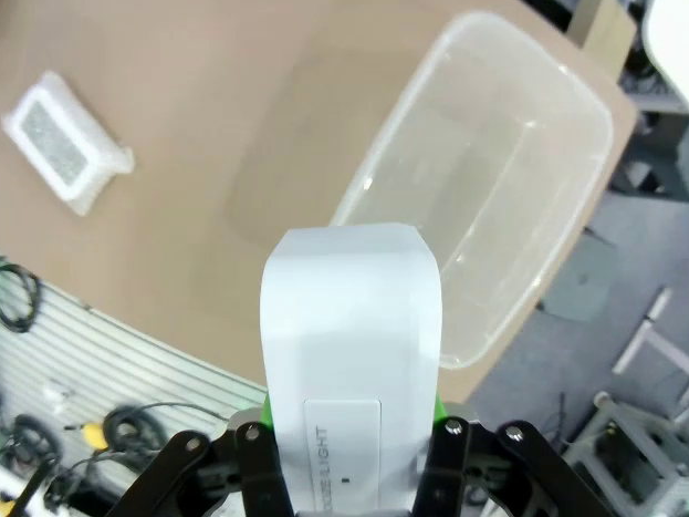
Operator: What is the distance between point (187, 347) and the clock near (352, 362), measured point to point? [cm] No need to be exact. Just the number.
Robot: 46
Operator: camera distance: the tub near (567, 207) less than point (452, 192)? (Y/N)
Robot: Y
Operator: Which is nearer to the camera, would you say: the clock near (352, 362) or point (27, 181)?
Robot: clock near (352, 362)
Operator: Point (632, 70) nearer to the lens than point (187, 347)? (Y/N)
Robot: N
